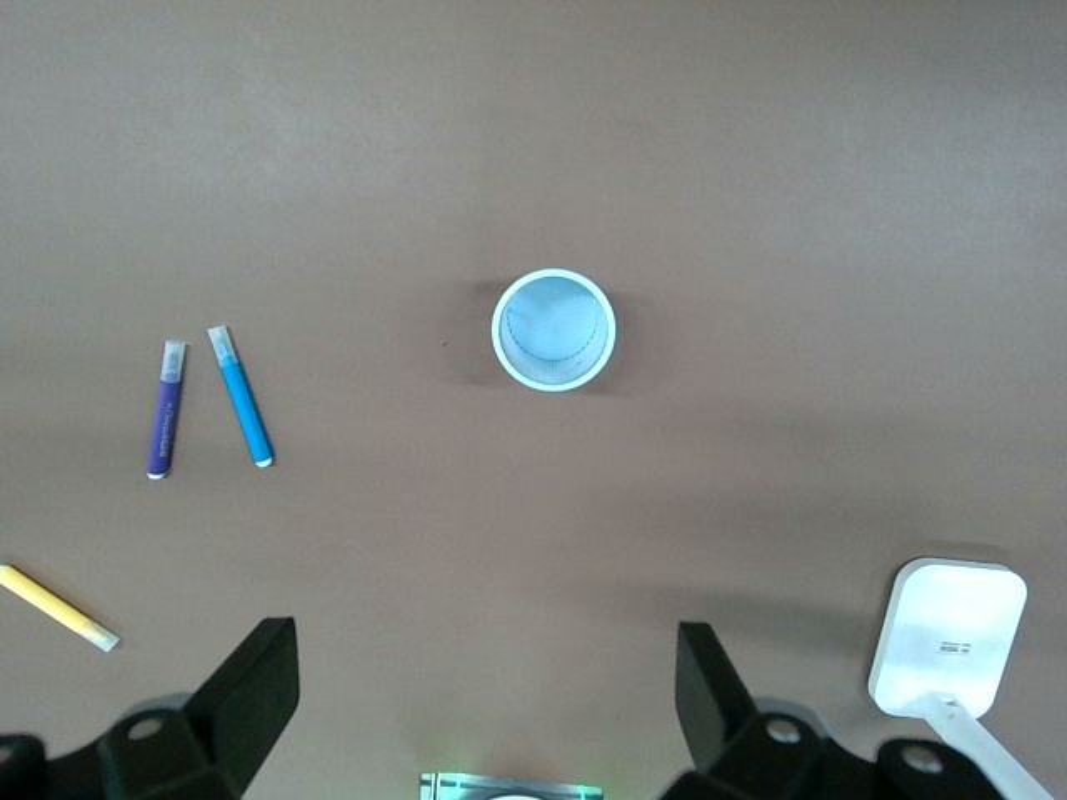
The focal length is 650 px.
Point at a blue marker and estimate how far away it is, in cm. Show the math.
Position in the image: (220, 337)
Edges: (216, 328), (266, 466)
Size in pixels = sqrt((266 - 216)**2 + (466 - 328)**2) = 147 px
Actual size ~ 13.1 cm
Distance = focal length * actual size / size in pixels = 650 * 13.1 / 147 = 57.9 cm
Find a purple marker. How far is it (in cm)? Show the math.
Position in the image: (169, 400)
Edges: (156, 479), (177, 342)
Size in pixels = sqrt((177 - 156)**2 + (479 - 342)**2) = 139 px
Actual size ~ 13.1 cm
Distance = focal length * actual size / size in pixels = 650 * 13.1 / 139 = 61.3 cm
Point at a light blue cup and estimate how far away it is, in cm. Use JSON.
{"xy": [554, 317], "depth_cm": 55.8}
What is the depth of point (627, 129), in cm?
52.7
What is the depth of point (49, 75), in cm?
52.4
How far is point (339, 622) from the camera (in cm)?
64.1
